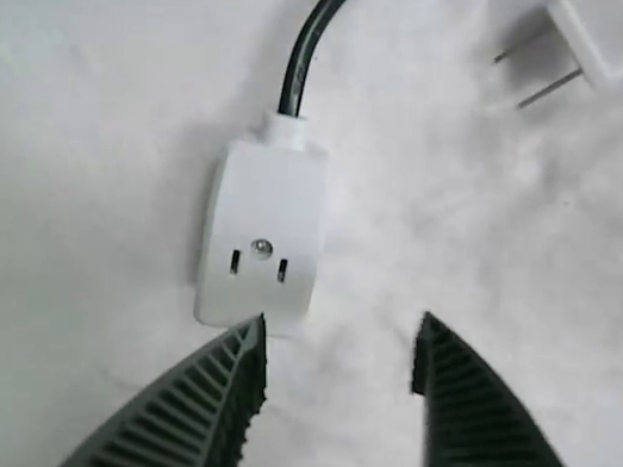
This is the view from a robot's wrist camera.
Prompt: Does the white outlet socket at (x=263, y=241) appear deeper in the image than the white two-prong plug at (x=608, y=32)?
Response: Yes.

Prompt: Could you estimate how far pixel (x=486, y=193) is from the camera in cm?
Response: 15.2

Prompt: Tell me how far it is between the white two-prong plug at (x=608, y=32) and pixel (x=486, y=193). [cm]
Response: 4.9

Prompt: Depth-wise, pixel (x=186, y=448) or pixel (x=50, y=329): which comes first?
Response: pixel (x=186, y=448)

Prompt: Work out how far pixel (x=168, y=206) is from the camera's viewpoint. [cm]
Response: 15.4

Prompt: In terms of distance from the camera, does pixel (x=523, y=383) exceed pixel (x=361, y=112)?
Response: Yes.

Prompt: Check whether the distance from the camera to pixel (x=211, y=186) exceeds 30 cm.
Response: No.

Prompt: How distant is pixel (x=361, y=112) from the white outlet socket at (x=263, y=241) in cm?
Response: 4.4

